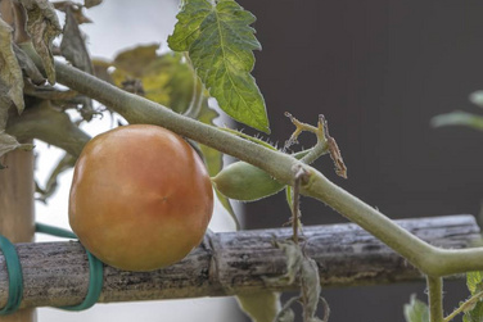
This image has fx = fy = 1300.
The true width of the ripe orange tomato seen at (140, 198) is 6.3 cm.
